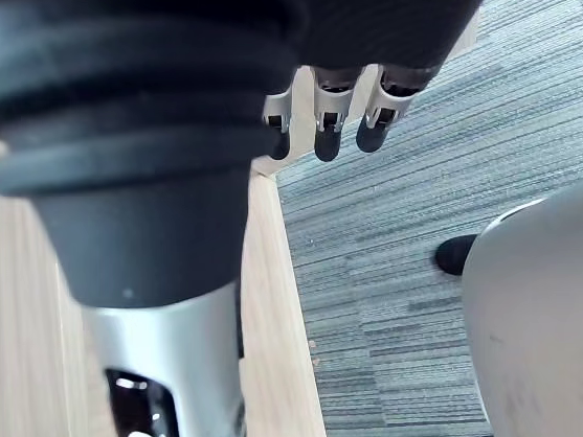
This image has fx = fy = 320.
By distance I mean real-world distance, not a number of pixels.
Based on this photo, what's the distance between the spot at pixel (497,90) and the spot at pixel (569,110)? ~104 mm
Judging from the image, how far is the spot at pixel (469,171) from the spot at pixel (507,10)? ~278 mm
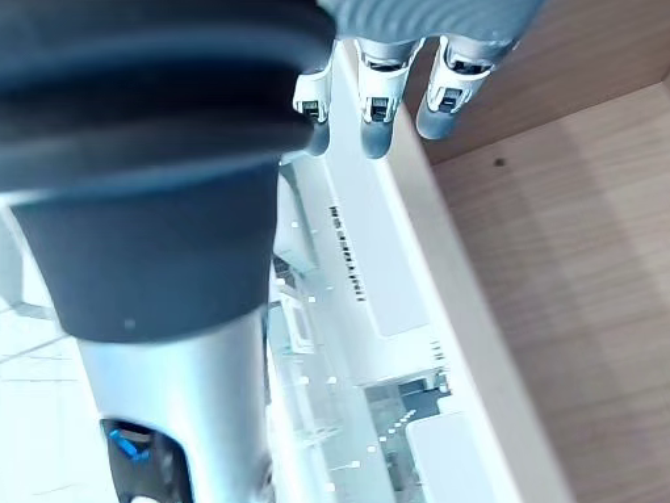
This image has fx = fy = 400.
Based on this photo, what's the distance between the spot at pixel (170,371) and the spot at pixel (100,410)? ~24 mm
Judging from the image, how far is the spot at pixel (486,30) from the spot at pixel (108,209)? ~87 mm
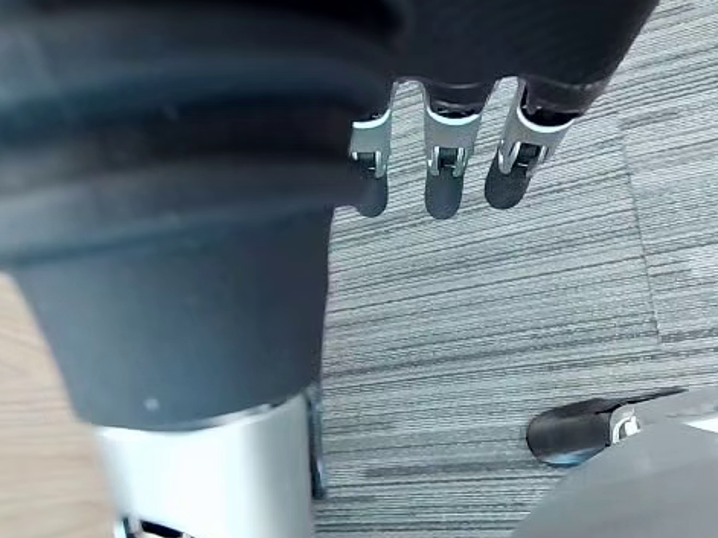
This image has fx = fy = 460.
Based on this photo, what's the distance between the spot at pixel (644,122) and the spot at pixel (538,250)? ~195 mm
Judging from the image, how far is the spot at pixel (275,439) from the spot at pixel (179,468)? ~13 mm
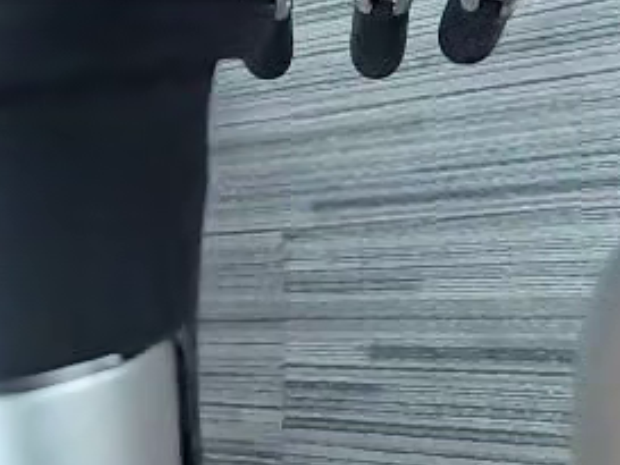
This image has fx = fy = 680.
Based on this photo, what's the distance between the spot at pixel (189,173) and the spot at pixel (446,325)? ~550 mm
Judging from the image, how far is the spot at pixel (448,373) from the spot at pixel (407,230)? ~130 mm
